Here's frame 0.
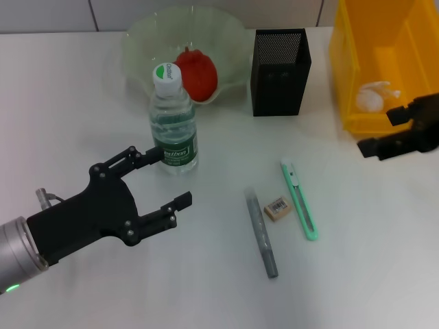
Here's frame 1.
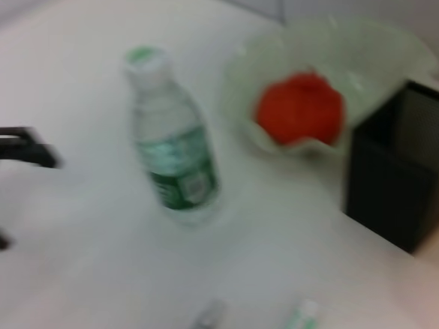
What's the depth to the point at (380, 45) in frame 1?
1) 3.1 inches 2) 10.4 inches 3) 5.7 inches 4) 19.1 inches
4
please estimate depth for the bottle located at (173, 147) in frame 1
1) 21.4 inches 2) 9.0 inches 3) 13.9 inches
3
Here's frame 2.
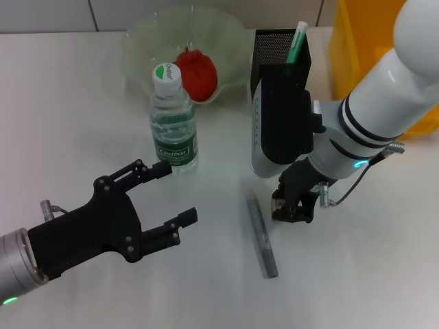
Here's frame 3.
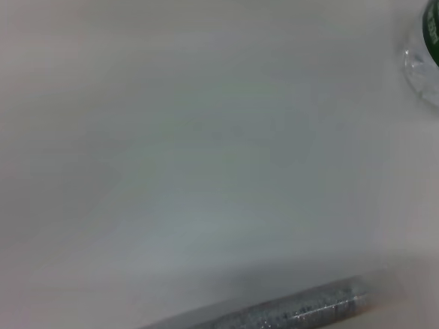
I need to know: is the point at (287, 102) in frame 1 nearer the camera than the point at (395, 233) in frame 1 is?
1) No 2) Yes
1
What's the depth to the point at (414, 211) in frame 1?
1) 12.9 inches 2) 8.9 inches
1
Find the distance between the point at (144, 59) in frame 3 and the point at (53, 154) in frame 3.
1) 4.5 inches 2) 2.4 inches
2
